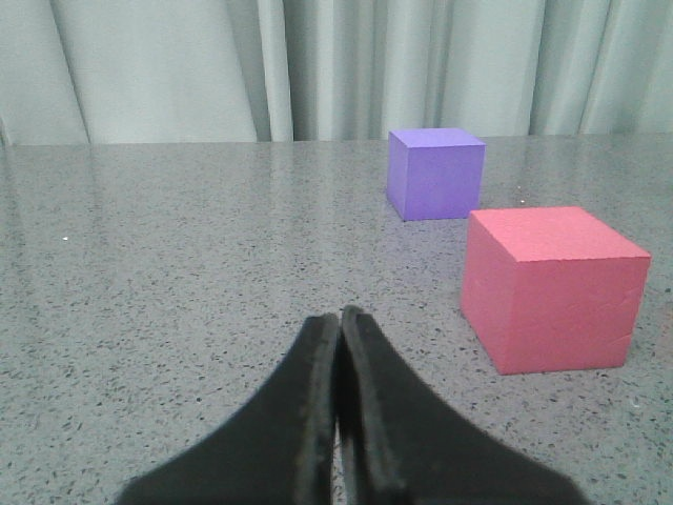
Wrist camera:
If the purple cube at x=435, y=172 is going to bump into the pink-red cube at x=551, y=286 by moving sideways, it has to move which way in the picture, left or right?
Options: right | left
right

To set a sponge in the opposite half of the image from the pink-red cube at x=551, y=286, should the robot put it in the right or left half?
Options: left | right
left

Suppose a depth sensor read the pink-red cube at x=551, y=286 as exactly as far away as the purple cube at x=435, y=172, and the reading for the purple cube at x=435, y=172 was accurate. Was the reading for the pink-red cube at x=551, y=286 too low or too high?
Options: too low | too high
too high

